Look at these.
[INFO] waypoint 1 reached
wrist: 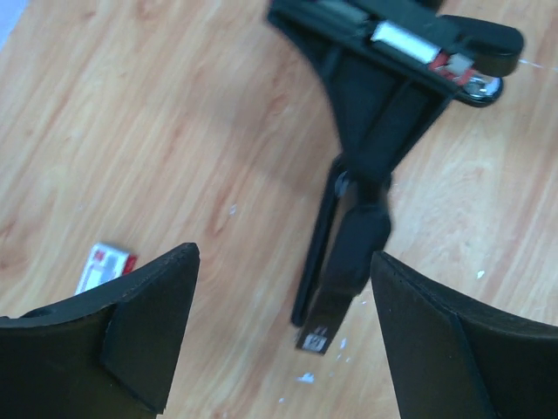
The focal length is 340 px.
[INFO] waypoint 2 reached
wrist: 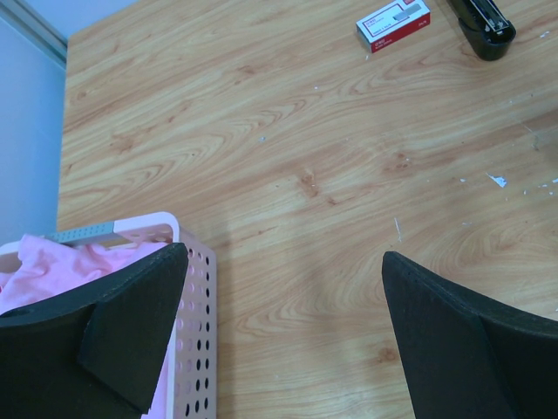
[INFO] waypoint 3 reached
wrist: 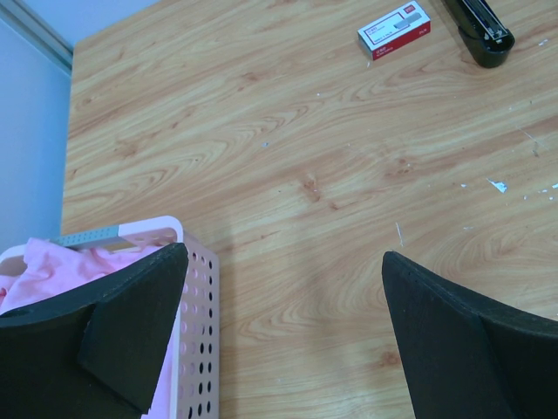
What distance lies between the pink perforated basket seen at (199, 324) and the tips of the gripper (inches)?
6.5 inches
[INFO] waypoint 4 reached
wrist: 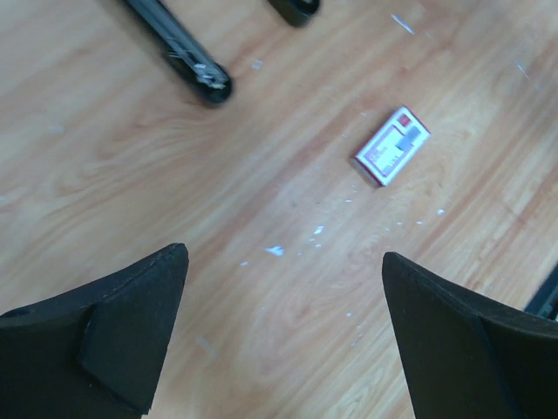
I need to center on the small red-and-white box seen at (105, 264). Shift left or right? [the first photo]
left
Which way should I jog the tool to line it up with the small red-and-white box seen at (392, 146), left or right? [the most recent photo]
right
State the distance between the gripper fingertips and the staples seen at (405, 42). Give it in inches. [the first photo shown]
4.3 inches
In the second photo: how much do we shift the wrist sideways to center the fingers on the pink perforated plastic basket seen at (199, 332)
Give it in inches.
left 2.8 inches
